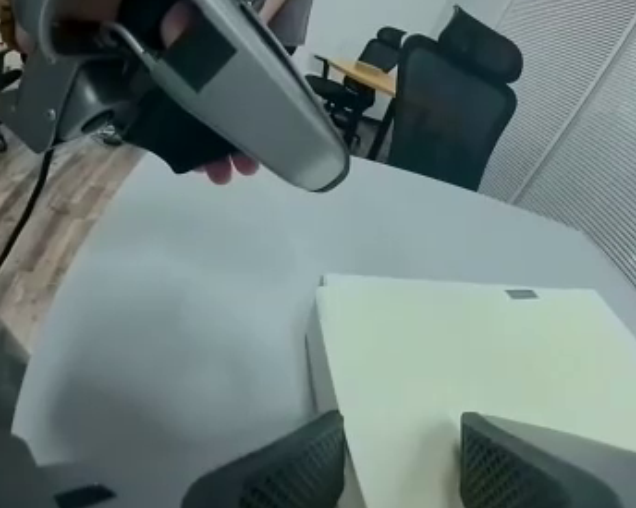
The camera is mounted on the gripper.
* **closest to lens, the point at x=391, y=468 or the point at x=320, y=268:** point at x=391, y=468
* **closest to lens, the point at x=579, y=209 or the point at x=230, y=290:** point at x=230, y=290
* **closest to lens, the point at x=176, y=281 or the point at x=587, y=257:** point at x=176, y=281
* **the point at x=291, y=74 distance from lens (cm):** 9.9
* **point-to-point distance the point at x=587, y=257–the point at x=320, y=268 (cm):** 62.5
